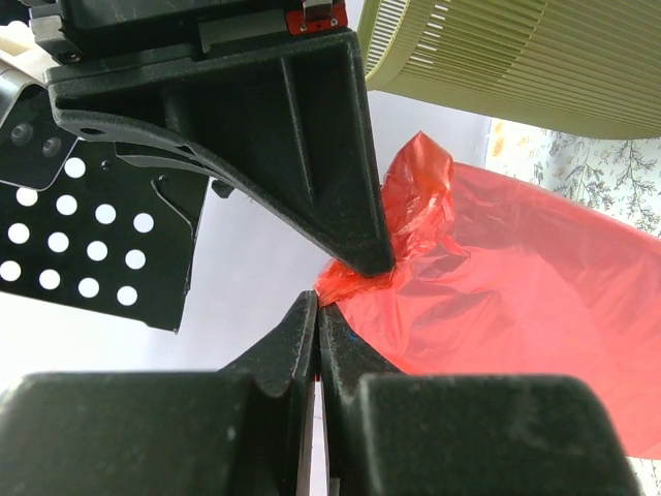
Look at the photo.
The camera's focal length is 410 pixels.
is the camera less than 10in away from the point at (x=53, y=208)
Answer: No
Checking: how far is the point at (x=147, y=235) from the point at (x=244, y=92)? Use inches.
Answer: 14.4in
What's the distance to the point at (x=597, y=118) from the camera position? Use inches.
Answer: 15.2in
